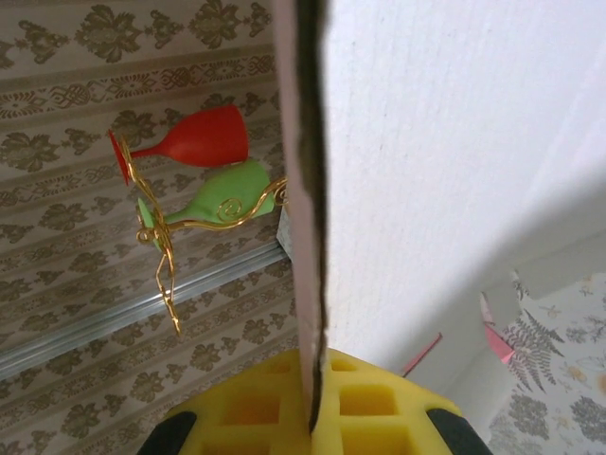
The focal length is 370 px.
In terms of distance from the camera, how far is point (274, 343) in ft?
3.019

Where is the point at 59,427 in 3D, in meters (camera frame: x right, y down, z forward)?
(-0.502, 0.406, 0.744)

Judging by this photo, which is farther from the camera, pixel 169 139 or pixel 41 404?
pixel 41 404

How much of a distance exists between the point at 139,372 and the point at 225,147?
1.982 feet

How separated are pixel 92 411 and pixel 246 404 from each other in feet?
2.937

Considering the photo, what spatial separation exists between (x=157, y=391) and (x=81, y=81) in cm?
65.2

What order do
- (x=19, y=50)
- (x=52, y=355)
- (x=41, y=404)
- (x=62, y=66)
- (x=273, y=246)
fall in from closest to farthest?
(x=19, y=50)
(x=62, y=66)
(x=41, y=404)
(x=52, y=355)
(x=273, y=246)

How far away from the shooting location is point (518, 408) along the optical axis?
48.4 cm

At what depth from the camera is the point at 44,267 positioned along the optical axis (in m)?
0.663

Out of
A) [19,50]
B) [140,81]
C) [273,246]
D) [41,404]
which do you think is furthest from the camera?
[273,246]

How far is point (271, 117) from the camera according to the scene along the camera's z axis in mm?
681

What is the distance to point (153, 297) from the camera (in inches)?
35.63

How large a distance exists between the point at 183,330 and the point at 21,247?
407 millimetres

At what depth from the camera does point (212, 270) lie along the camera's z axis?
3.196 feet

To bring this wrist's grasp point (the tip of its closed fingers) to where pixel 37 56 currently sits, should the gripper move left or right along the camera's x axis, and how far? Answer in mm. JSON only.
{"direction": "left", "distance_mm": 306}

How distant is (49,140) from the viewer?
494 mm

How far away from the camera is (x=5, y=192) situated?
1.693 ft

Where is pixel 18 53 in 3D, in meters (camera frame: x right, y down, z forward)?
(-0.318, -0.192, 0.405)

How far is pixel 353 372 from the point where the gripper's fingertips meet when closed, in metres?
0.020

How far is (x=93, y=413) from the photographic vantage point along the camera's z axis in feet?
2.517

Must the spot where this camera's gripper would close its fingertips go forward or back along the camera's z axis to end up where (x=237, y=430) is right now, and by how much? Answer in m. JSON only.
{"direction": "back", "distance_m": 0.035}

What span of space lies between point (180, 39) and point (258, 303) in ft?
2.187

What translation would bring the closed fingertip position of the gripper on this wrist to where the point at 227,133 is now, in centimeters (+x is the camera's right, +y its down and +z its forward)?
(-10.7, -16.3, 40.7)

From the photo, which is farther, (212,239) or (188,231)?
(212,239)

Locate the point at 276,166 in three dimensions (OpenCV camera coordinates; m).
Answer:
(-0.062, -0.132, 0.803)

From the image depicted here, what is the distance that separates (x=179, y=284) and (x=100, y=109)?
0.535m

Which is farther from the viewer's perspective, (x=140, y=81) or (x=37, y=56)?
(x=140, y=81)
